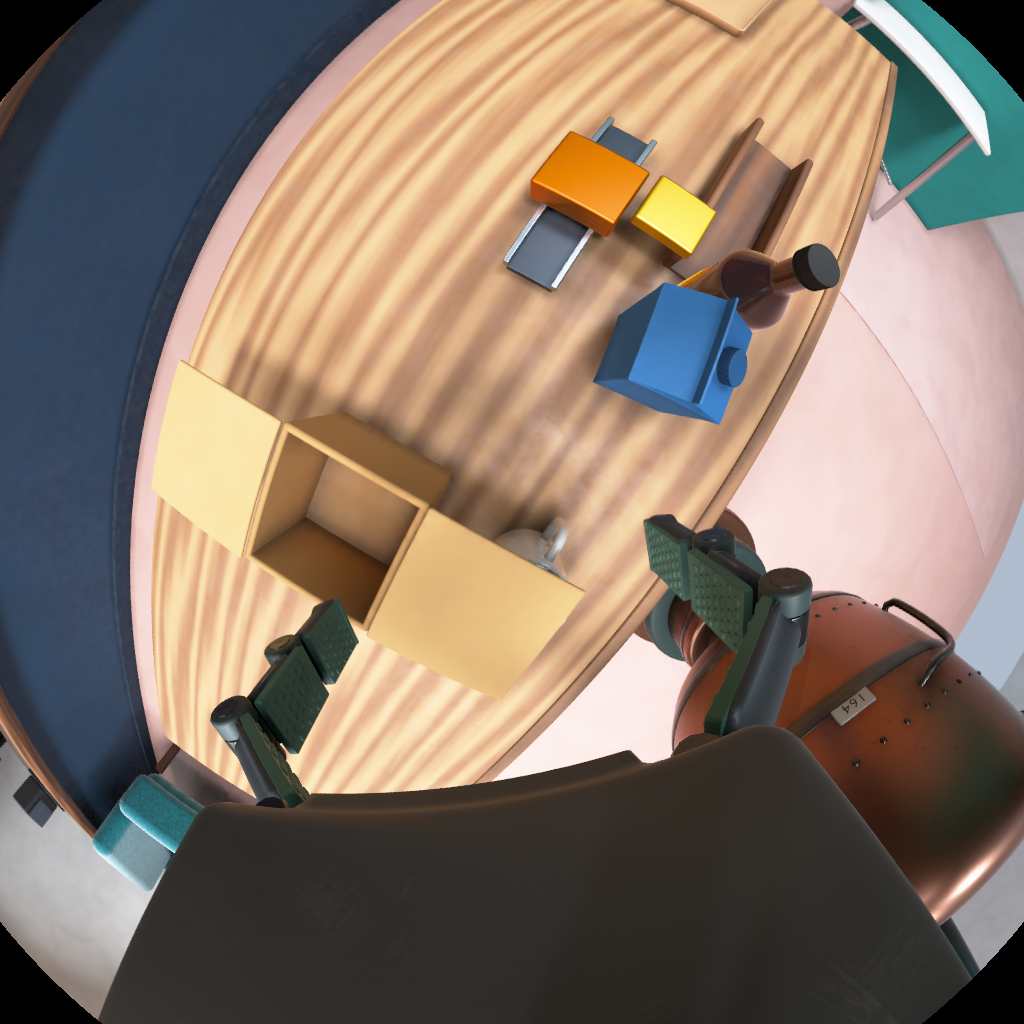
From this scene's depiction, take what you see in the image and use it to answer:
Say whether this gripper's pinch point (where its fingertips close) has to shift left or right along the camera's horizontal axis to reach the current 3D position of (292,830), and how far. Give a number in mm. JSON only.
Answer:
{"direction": "left", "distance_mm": 21}

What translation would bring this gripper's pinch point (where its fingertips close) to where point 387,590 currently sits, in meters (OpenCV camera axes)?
(-0.109, 0.042, 0.189)

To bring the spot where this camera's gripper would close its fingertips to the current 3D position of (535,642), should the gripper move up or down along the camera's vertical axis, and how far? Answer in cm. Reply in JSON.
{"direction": "down", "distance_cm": 9.4}

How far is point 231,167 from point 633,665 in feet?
8.52

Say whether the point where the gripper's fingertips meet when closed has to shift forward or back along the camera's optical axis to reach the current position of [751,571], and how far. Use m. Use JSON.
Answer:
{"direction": "back", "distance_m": 0.066}

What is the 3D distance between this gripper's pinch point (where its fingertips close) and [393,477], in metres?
0.21

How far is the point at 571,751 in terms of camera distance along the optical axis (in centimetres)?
165.7

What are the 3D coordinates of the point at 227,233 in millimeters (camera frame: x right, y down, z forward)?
(-1105, -1082, 978)

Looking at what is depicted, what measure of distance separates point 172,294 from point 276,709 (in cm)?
181.9

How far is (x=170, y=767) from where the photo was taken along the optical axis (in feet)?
6.80

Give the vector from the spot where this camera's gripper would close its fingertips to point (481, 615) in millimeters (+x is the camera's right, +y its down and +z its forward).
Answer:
(-20, 64, 193)

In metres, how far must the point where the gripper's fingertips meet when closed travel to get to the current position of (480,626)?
0.21

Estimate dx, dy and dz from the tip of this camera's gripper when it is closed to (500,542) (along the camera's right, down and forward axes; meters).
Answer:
(-0.005, 0.003, 0.295)

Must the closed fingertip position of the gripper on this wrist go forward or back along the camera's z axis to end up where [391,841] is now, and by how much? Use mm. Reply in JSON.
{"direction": "back", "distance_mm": 134}

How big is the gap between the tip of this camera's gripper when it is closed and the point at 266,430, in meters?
0.28

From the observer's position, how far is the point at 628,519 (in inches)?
18.98

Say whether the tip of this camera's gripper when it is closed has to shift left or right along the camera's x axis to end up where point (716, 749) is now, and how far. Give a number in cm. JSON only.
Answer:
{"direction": "right", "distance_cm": 3.2}

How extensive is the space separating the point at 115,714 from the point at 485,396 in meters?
3.28

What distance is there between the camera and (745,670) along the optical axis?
6.6 centimetres

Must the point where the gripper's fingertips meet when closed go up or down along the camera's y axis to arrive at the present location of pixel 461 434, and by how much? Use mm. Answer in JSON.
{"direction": "up", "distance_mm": 123}
